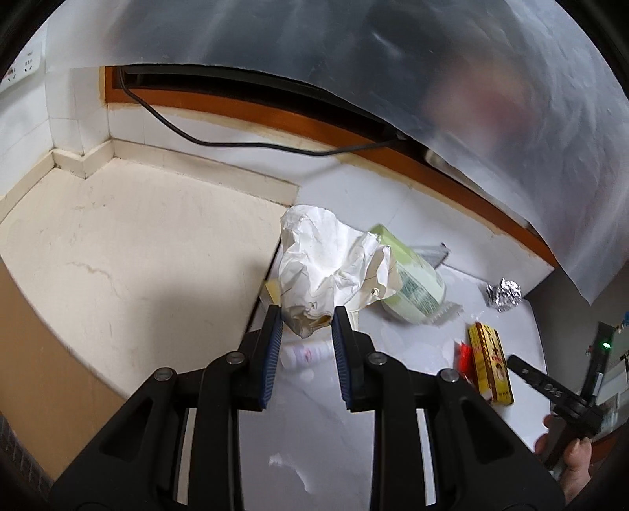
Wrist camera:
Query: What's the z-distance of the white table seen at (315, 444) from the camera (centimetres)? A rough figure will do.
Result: The camera's distance to the white table seen at (315, 444) comes out to 16 cm.
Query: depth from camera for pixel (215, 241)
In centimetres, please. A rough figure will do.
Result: In this image, the depth of pixel (215, 241) is roughly 27 cm.
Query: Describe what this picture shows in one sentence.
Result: A black two-fingered gripper holds a crumpled white item above a pale surface scattered with small packages, while a hand holds another black device at the right.
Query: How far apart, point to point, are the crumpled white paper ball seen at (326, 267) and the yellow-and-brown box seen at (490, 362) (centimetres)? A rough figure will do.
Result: Between the crumpled white paper ball seen at (326, 267) and the yellow-and-brown box seen at (490, 362), the distance is 28 cm.
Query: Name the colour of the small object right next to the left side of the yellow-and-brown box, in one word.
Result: Red
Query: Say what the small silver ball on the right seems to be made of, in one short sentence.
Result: It seems to be made of crumpled metal foil.
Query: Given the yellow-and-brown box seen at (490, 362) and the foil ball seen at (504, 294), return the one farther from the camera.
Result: Between the yellow-and-brown box seen at (490, 362) and the foil ball seen at (504, 294), the greater distance from the camera belongs to the foil ball.
